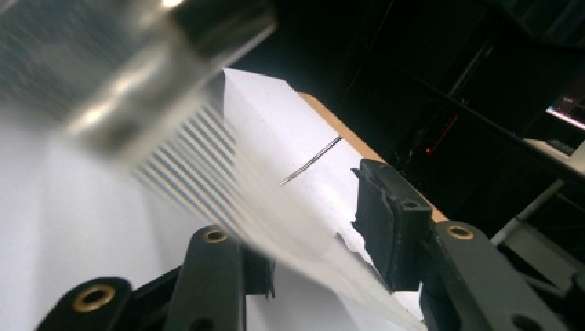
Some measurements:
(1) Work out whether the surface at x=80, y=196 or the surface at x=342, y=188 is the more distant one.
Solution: The surface at x=342, y=188.
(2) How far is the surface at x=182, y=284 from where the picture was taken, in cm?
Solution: About 5.8 cm.
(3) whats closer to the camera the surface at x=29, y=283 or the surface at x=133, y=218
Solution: The surface at x=29, y=283.
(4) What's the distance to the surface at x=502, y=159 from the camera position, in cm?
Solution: About 157.1 cm.
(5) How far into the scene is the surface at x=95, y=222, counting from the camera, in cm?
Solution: About 21.9 cm.
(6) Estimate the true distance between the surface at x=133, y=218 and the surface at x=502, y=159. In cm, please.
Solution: About 182.7 cm.
